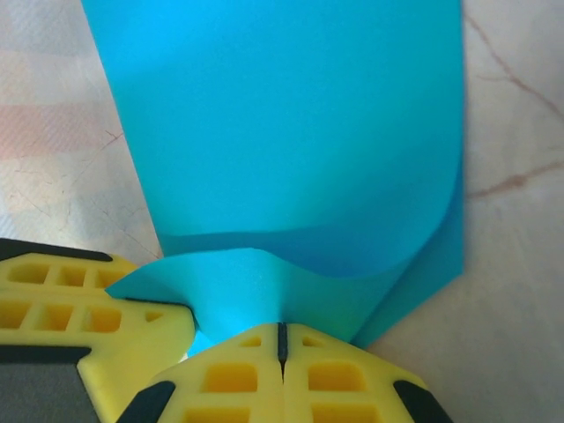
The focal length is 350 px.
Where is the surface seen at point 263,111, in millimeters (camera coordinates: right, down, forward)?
(-3, -23, 79)

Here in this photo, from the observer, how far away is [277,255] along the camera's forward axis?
0.089 meters

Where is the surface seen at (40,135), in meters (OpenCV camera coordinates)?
(-0.126, -0.041, 0.182)

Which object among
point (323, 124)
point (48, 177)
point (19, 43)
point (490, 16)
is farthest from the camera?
point (48, 177)

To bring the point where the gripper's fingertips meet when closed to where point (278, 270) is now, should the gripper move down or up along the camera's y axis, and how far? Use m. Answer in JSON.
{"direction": "up", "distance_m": 0.020}

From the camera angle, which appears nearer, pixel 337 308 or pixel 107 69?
pixel 337 308

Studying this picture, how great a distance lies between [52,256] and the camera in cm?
11.8

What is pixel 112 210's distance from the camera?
0.149 meters

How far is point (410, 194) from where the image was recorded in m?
0.063

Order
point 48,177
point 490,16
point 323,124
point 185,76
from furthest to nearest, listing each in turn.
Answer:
point 48,177 > point 185,76 > point 323,124 > point 490,16

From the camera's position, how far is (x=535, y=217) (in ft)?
0.172

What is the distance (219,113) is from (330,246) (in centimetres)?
4.3

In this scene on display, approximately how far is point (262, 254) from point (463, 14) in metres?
0.065

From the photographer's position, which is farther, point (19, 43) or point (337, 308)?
point (19, 43)

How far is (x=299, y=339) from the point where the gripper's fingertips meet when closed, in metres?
0.015

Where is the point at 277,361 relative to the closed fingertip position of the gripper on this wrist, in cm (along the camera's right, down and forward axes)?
(-0.2, -0.5, -2.4)

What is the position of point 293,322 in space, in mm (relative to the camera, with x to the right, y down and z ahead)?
(4, 29, 90)

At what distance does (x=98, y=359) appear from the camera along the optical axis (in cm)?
8.9

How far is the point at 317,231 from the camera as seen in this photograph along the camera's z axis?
79 mm

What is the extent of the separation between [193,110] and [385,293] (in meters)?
0.067

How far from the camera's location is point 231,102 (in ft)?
0.276

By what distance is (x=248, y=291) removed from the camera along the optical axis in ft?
0.324

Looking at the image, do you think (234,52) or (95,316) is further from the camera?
(95,316)

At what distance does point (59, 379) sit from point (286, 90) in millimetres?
90

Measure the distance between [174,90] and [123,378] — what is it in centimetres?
8.2

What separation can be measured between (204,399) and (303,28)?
2.72 inches

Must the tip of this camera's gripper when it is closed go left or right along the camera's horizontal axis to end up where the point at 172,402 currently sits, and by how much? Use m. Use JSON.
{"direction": "left", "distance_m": 0.019}
